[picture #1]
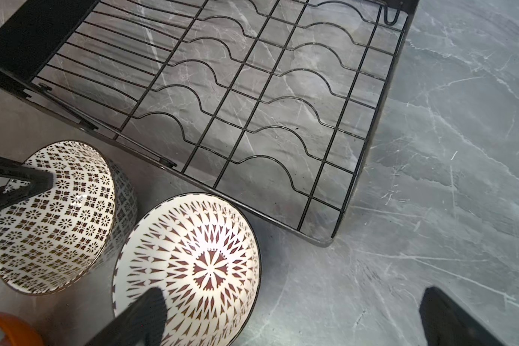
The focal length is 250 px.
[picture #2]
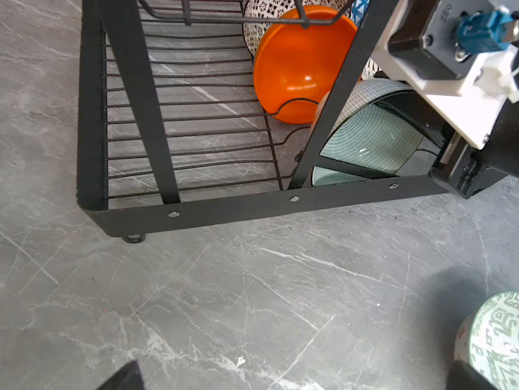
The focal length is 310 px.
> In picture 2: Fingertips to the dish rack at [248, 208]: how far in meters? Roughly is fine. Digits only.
0.19
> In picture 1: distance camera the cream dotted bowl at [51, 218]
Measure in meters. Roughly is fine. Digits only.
0.24
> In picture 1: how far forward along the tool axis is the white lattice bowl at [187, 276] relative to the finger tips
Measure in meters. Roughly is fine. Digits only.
0.10
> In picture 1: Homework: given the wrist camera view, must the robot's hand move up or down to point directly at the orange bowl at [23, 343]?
down
